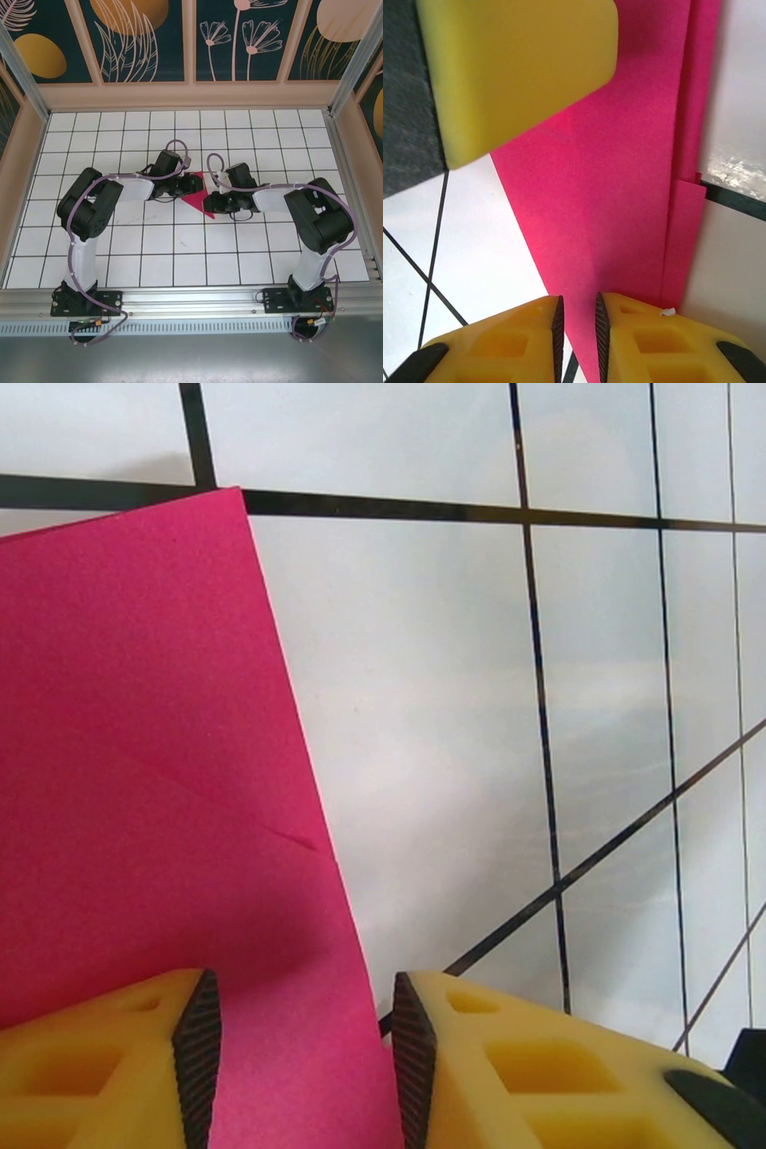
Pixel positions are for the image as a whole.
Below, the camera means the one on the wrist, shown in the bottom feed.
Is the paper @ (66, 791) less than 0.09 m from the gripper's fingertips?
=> Yes
